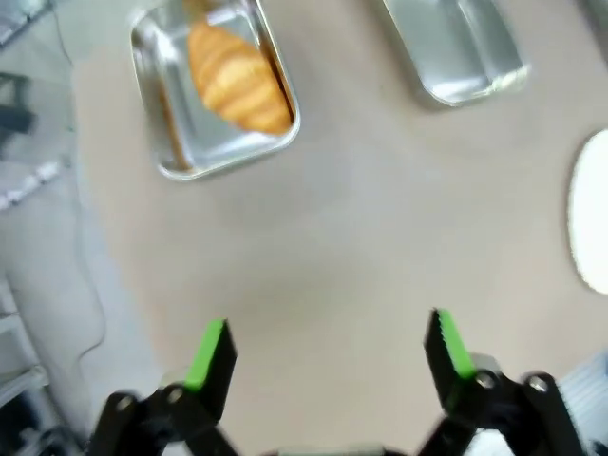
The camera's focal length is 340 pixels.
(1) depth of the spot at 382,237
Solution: 13.1 inches
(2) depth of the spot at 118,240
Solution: 13.0 inches
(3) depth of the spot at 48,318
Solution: 48.4 inches
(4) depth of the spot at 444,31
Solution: 12.4 inches
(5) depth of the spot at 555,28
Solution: 12.2 inches
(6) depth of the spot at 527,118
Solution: 12.7 inches
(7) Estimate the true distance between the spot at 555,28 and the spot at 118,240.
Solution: 23.6 inches
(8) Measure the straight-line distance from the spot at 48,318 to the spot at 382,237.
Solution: 62.0 inches
